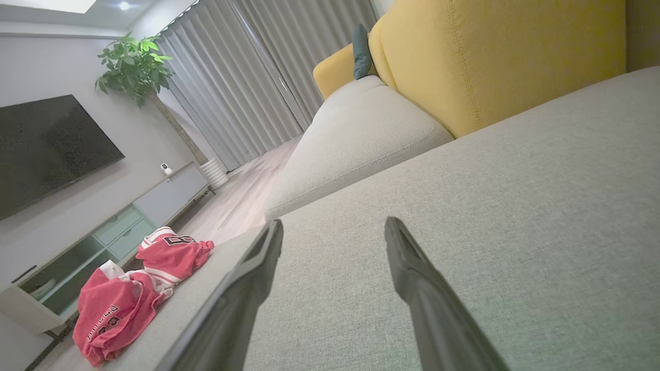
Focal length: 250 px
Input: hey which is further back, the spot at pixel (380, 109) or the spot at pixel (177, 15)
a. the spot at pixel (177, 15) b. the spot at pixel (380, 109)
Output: a
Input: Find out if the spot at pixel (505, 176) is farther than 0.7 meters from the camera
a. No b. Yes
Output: a
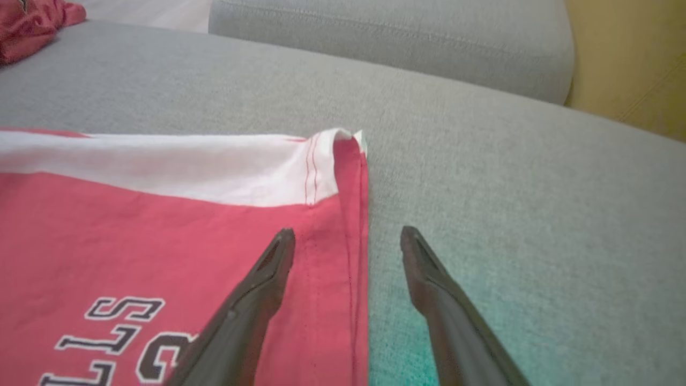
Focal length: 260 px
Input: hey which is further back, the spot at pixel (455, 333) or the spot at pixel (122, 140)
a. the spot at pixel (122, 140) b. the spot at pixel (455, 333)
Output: a
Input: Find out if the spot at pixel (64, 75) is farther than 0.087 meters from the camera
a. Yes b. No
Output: a
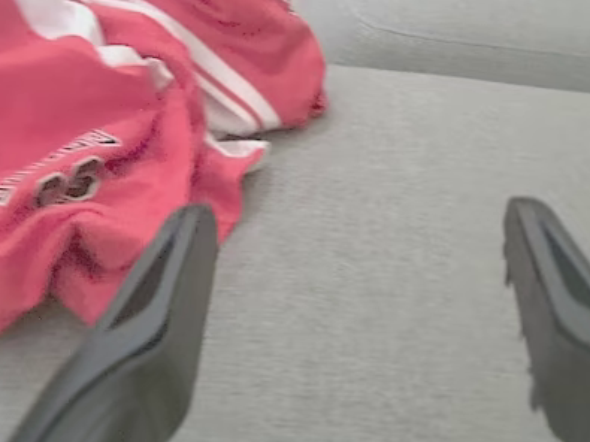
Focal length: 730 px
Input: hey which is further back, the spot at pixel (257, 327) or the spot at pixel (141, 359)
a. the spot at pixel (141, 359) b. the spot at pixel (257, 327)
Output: b
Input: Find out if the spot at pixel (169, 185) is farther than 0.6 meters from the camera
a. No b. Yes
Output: a
